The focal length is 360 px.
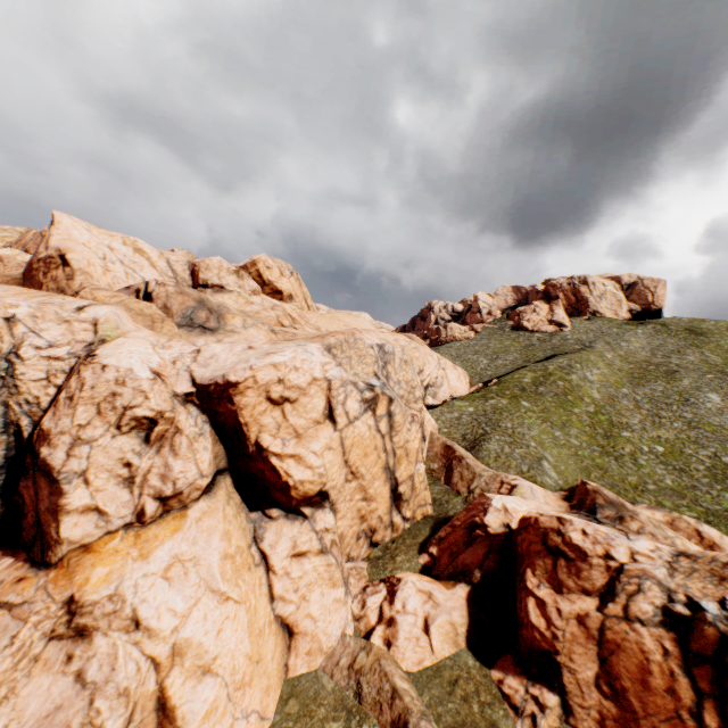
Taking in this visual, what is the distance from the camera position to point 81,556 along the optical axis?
16.2m

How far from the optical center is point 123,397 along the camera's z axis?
19016 mm

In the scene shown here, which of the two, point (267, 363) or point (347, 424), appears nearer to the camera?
point (267, 363)

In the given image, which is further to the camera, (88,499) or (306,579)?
(306,579)

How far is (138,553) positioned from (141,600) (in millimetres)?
2145

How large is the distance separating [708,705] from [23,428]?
33.8m

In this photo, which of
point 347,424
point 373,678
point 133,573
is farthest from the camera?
point 347,424

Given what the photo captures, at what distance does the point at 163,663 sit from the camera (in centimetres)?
1404

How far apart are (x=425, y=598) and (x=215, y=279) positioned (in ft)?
122

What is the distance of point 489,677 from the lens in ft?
56.7

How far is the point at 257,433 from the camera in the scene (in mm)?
20734

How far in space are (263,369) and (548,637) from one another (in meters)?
19.3

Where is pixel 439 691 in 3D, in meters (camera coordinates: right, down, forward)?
(3.46, 14.98, 16.67)

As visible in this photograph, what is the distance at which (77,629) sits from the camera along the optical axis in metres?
13.6

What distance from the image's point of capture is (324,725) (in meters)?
15.2

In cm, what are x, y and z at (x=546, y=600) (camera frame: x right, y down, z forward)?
(908, 1174, 1811)

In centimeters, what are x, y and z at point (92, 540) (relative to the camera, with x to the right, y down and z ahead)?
(-1262, 823, 1694)

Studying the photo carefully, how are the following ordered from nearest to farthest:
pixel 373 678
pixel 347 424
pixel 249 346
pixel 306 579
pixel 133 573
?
pixel 133 573 < pixel 373 678 < pixel 306 579 < pixel 347 424 < pixel 249 346

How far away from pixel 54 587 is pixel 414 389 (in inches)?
959

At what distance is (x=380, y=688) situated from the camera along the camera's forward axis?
16.4m

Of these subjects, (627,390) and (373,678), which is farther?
(627,390)

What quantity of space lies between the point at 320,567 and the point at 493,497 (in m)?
13.4

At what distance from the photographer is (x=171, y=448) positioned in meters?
19.0
